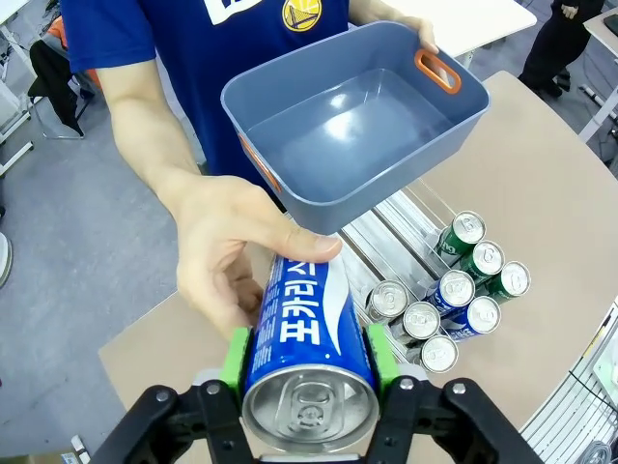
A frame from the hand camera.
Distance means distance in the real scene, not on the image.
I want to know how far the spot at pixel (529, 145) is from the spot at pixel (237, 444). No need to be exact. Answer in a sentence.
The spot at pixel (529, 145) and the spot at pixel (237, 444) are 84 cm apart.

How much distance lies between the spot at pixel (135, 181) and the spot at pixel (490, 373), point to point? No need to be exact. Answer in a sentence.
The vector from the spot at pixel (135, 181) to the spot at pixel (490, 373) has a length of 184 cm.

Estimate the distance that separates the spot at pixel (21, 225) and the spot at pixel (73, 203). No need to be exact. Answer in a sentence.
A string stretched from the spot at pixel (21, 225) to the spot at pixel (73, 203) would measure 48 cm.

i need the depth for the spot at pixel (490, 373)
No need to be exact. Answer in a sentence.
The depth at the spot at pixel (490, 373) is 52 cm.

Say the depth of the spot at pixel (237, 444). No need to be exact. Answer in a sentence.
The distance between the lens and the spot at pixel (237, 444) is 8 cm.

Range to the spot at pixel (529, 145)? No need to be exact. Answer in a sentence.
The spot at pixel (529, 145) appears at a camera distance of 68 cm.

Compute the depth of the spot at pixel (135, 181) in camera coordinates. No need to be exact. Answer in a sentence.
Measured from the camera, the spot at pixel (135, 181) is 174 cm away.

Of the spot at pixel (310, 260) and the spot at pixel (73, 203), which has the smaller depth? Answer in a sentence.
From the camera's viewpoint, the closer of the spot at pixel (310, 260) and the spot at pixel (73, 203) is the spot at pixel (310, 260).

